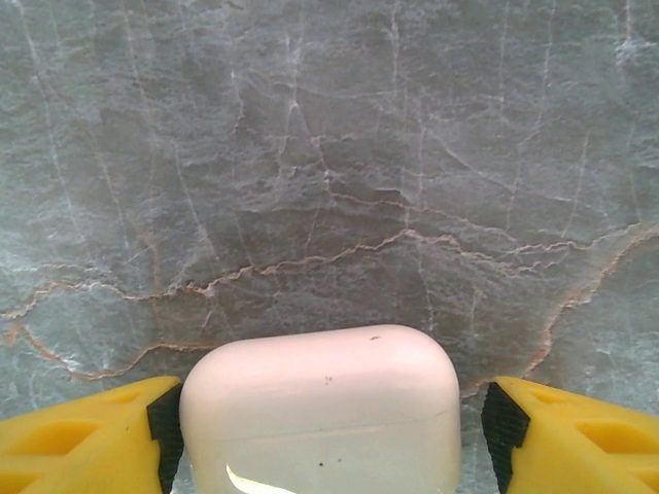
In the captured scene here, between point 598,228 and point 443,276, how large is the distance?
0.04m

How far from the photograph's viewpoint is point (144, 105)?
0.296 feet

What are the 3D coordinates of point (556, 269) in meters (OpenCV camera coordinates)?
(0.052, 0.006, 0.094)

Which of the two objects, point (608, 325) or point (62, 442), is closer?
point (62, 442)

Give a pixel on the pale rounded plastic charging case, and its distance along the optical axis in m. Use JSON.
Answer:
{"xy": [319, 381], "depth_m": 0.077}

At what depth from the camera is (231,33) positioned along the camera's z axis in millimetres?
88

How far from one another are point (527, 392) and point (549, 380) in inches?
0.94

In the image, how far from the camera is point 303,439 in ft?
0.25

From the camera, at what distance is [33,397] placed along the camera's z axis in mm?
100

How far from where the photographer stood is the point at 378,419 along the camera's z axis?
76 mm

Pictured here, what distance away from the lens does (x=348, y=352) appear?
3.13 inches

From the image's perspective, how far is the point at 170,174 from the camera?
0.303ft

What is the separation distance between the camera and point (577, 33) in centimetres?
8.7

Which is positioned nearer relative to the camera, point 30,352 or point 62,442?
point 62,442

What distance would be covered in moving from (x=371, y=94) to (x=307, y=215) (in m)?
0.03

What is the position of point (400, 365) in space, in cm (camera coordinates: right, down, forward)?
(1.3, 2.4, 7.7)

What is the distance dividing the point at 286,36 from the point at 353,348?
0.07 meters
